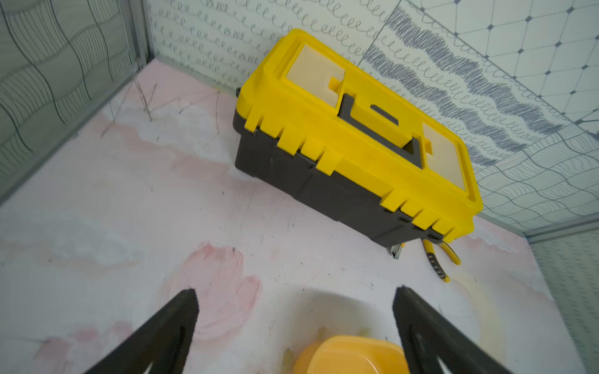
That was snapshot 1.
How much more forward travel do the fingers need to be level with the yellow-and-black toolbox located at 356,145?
17 centimeters.
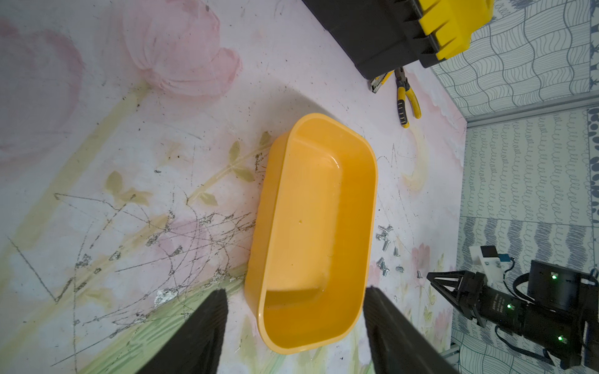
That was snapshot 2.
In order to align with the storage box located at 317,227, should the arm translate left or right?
I'd say right.
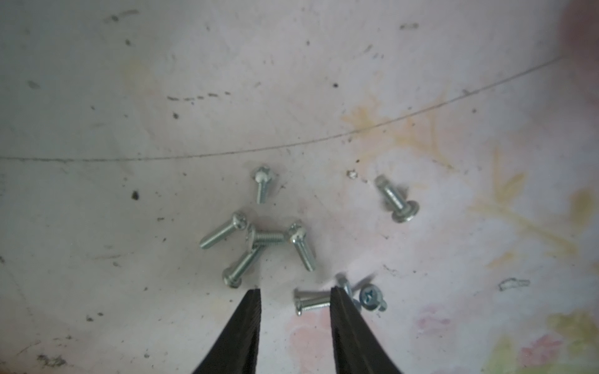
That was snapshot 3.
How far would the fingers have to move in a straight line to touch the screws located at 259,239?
The gap is 3 centimeters.
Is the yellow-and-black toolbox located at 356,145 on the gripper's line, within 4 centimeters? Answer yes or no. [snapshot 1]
No.
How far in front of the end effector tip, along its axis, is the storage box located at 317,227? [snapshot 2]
About 19 centimeters along the axis.
